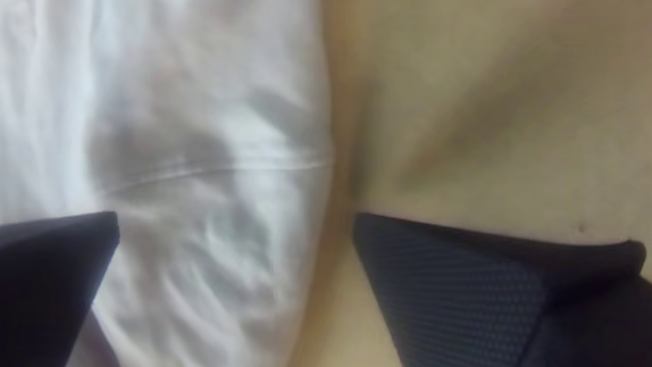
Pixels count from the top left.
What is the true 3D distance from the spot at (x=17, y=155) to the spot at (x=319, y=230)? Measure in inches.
6.0 inches.
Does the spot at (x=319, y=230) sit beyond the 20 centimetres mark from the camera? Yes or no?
No.
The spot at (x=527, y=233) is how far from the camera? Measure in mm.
122 millimetres.
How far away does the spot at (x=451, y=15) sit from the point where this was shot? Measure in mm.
113 millimetres.
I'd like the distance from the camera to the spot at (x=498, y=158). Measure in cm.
12.0 centimetres.
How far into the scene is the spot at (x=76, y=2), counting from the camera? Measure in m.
0.130 metres.
